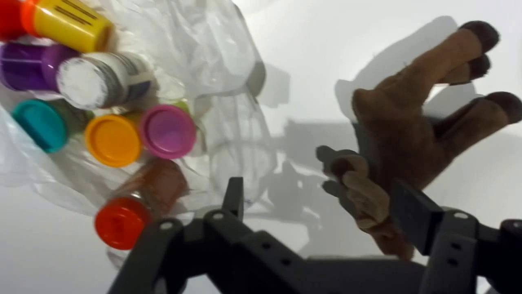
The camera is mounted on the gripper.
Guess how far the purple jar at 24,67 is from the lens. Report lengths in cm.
27.7 cm
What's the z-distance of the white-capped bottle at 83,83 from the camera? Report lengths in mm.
232 mm
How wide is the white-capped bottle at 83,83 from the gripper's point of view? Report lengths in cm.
4.5 cm
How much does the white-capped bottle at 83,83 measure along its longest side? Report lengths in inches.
3.4 in
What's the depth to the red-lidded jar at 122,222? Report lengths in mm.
249 mm
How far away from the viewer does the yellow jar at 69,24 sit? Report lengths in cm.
25.9 cm
